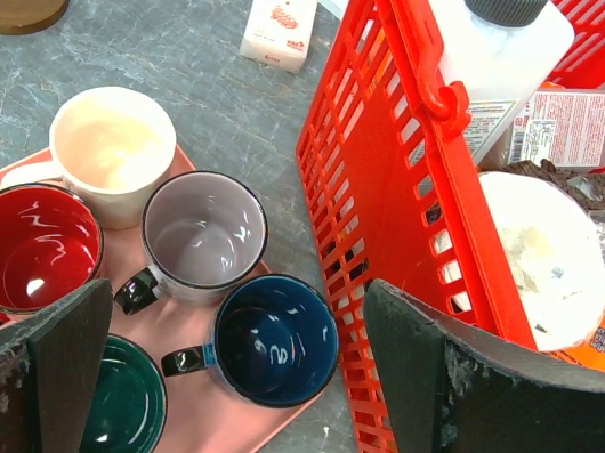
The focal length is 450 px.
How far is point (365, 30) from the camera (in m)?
0.29
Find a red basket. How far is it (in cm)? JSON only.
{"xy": [387, 170], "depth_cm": 26.8}
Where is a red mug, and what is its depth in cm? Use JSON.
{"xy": [30, 242], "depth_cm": 35.0}
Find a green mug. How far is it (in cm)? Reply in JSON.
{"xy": [123, 429], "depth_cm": 32.9}
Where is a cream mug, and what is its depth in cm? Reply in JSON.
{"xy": [111, 134], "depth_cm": 35.5}
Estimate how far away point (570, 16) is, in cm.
35.3
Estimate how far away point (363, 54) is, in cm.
28.2
